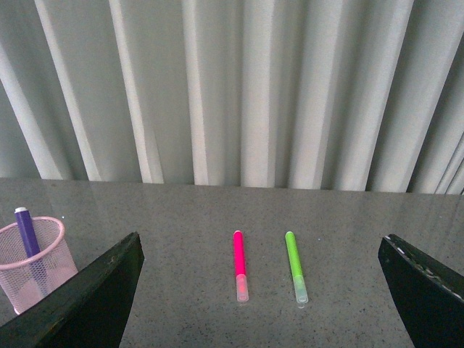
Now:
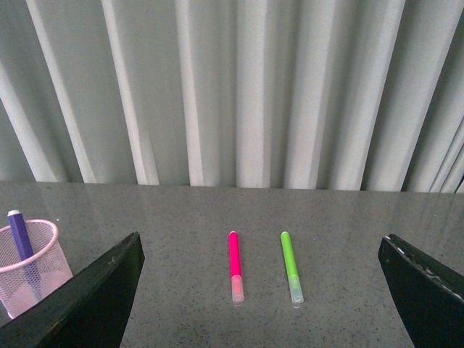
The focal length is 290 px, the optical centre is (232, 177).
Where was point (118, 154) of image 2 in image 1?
[123, 153]
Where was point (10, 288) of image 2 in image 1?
[17, 285]
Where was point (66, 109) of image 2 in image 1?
[72, 107]
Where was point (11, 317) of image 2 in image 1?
[18, 313]
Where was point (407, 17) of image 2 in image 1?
[415, 17]
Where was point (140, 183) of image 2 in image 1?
[144, 181]
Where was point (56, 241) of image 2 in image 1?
[63, 239]
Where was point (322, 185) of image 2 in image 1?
[327, 186]
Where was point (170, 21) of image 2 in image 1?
[176, 20]
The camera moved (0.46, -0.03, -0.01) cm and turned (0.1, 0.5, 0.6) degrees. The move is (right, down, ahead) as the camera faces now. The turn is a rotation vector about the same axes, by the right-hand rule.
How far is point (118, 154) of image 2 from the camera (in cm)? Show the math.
Same point in image 1: (123, 153)
Lens distortion: small
With the camera's turn undone = (123, 153) rotated by (-0.1, -0.5, -0.6) degrees = (120, 155)
Disparity in x = 120 - 118 = 2 px, too small to triangulate
Depth by eye ~ 68.3 cm
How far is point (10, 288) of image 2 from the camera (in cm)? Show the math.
Same point in image 1: (17, 285)
Lens distortion: small
With the camera's turn undone = (17, 285) rotated by (-0.1, -0.5, -0.6) degrees = (14, 289)
Disparity in x = 14 - 10 = 4 px, too small to triangulate
Depth by eye ~ 31.8 cm
